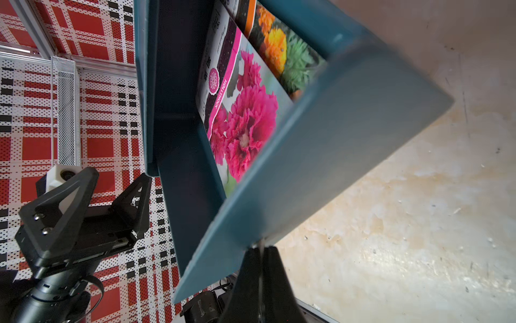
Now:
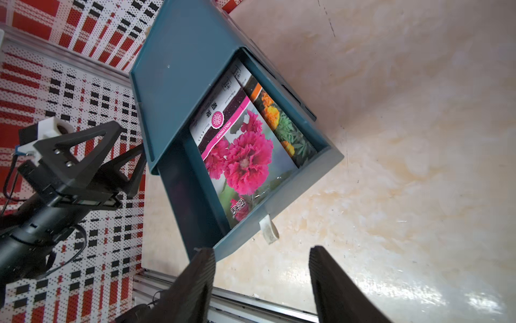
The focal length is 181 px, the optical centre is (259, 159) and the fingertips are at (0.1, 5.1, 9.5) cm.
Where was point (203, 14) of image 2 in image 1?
out of view
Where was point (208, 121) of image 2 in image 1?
[206, 86]
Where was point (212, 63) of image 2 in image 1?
out of view
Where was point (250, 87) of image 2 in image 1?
[243, 11]
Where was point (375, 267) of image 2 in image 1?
out of view
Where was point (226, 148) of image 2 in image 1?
[225, 121]
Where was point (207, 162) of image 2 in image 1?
[212, 143]
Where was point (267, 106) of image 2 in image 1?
[267, 33]
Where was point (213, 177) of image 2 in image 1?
[218, 162]
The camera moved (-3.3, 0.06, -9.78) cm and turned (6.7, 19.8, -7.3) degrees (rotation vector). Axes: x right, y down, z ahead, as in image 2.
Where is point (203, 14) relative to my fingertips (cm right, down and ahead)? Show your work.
In image 1: out of view, so can't triangulate
Depth by eye ≈ 20.9 cm
Right of the camera ≈ -6.5 cm
Down from the camera ≈ -15.5 cm
From the fingertips = (right, down, depth) − fingertips = (-6.5, -15.5, 20.9) − (0.1, 5.1, 9.5) = (-6.6, -20.6, 11.4) cm
Between the fingers? no
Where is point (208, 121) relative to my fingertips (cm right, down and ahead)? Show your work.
In image 1: (206, 86)
Lens distortion: small
With the camera's turn undone = (206, 86) rotated by (-6.7, -19.8, 7.3) degrees = (142, 89)
Parallax in x = 142 − 208 = -66 px
Pixels from centre = 142 − 259 = -117 px
Depth = (focal length × move right − pixels from centre × move ahead) ÷ parallax = (181 × (-3.3) − (-117) × (-9.78)) ÷ (-66) = (-597.3 − 1144.26) ÷ (-66) = -1741.56 ÷ (-66) = 26.4 cm
Right of the camera ≈ -7.3 cm
Down from the camera ≈ -5.1 cm
From the fingertips = (right, down, depth) − fingertips = (-7.3, -5.1, 26.4) − (0.1, 5.1, 9.5) = (-7.4, -10.2, 16.9) cm
Between the fingers? no
